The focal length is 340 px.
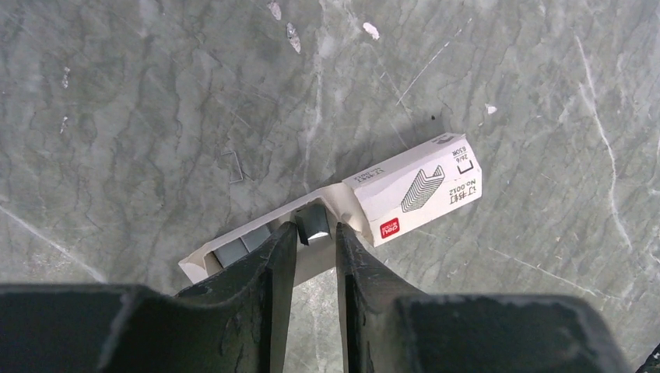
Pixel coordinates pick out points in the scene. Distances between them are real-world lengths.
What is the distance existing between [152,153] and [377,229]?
96 mm

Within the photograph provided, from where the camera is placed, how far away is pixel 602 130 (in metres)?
0.17

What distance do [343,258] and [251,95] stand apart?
7.6cm

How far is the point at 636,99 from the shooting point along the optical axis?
0.560 ft

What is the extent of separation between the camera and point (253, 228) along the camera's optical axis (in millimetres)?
143

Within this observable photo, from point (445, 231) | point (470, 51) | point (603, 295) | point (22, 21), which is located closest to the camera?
point (22, 21)

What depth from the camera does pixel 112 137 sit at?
5.07 inches

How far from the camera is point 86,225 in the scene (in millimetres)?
136

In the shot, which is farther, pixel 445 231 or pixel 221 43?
pixel 445 231

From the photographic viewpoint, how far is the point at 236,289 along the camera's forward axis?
0.08 metres

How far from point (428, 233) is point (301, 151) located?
7.6 cm

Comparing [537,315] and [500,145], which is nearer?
[537,315]

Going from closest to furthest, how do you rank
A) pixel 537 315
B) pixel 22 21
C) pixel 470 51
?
1. pixel 537 315
2. pixel 22 21
3. pixel 470 51

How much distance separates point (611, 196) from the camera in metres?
0.18

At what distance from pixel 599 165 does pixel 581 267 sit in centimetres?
6.2

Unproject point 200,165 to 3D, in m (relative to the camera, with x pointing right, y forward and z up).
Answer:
(-0.053, 0.138, 0.010)

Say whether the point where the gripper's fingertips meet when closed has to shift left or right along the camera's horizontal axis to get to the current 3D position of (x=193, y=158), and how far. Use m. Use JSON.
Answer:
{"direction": "left", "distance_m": 0.049}

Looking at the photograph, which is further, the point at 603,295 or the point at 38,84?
the point at 603,295

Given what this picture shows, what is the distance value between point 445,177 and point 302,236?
0.219 ft

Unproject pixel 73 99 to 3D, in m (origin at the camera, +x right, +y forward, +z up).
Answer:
(-0.095, 0.123, 0.033)

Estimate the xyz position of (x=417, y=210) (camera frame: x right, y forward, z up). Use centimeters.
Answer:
(3.7, 14.2, -0.9)

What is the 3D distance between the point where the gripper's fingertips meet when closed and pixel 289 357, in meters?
0.07

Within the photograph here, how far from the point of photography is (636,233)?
0.644 feet

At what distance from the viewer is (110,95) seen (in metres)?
0.12

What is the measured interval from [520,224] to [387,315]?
0.17 meters

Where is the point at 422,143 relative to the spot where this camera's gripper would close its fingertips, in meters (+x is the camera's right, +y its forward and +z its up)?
(0.049, 0.005, 0.038)

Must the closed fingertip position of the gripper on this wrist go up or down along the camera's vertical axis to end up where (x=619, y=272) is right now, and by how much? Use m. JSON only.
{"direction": "down", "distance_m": 0.034}
